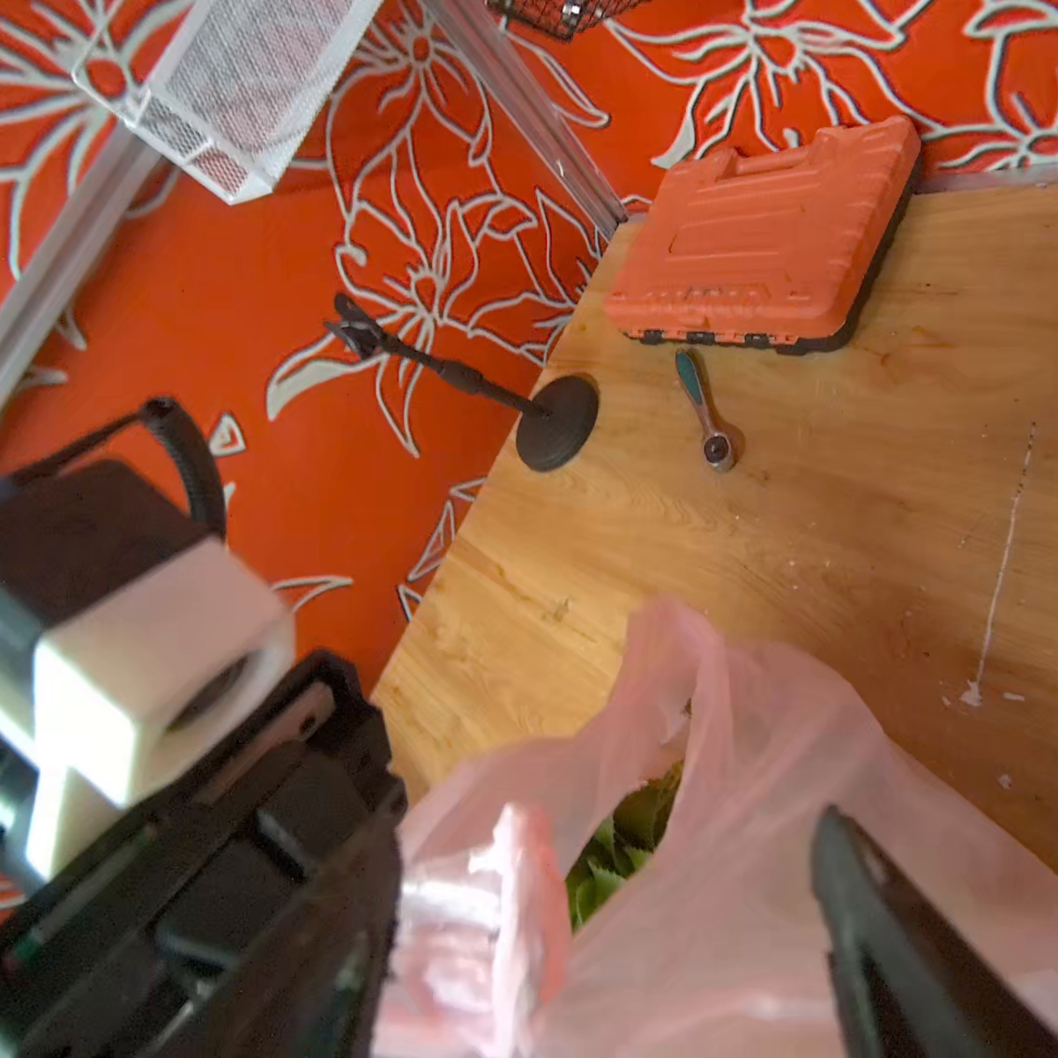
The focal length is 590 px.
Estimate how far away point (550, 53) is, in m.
0.644
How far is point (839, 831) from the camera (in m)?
0.092
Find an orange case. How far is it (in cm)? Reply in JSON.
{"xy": [756, 255], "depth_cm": 52.7}
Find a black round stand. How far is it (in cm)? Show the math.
Pixel: (550, 435)
Edge pixels: (530, 467), (585, 377)
Apparent size = sqrt((585 - 530)^2 + (467 - 377)^2) = 105 px
Physical size ≈ 11.6 cm
Depth = focal length * physical size / apparent size = 590 * 11.6 / 105 = 65.2 cm
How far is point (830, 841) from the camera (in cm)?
9.3
